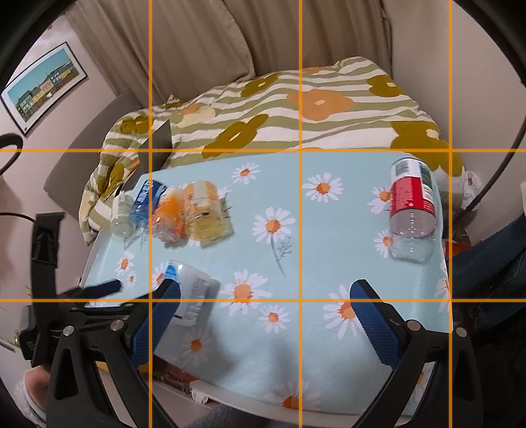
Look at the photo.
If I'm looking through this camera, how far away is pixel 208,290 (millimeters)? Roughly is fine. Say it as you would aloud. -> Two hundred seventy millimetres
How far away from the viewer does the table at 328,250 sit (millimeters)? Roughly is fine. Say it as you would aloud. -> Two hundred fifty millimetres
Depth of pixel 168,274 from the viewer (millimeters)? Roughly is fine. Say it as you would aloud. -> Two hundred twenty-six millimetres
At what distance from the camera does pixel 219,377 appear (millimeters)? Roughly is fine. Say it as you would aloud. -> One hundred ninety-eight millimetres
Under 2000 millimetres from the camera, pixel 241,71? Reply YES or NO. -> YES
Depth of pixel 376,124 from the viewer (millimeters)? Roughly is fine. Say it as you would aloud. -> Four hundred sixty-nine millimetres
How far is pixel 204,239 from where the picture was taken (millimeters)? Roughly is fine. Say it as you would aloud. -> Three hundred four millimetres
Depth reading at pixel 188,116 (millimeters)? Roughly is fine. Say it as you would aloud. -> One thousand twenty-three millimetres
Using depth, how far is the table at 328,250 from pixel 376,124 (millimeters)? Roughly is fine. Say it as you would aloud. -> Four hundred sixty millimetres
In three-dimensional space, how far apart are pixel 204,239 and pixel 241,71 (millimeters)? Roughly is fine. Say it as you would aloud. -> One thousand three hundred eighty-six millimetres
